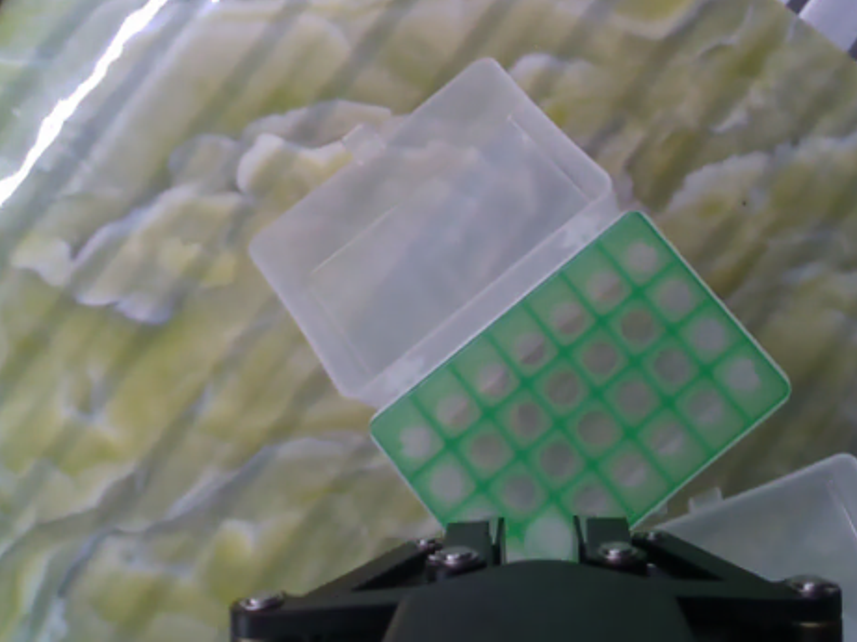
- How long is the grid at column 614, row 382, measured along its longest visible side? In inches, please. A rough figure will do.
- 5 in
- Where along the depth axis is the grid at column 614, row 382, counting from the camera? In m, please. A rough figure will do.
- 0.29 m
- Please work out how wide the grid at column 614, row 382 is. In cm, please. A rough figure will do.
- 8 cm
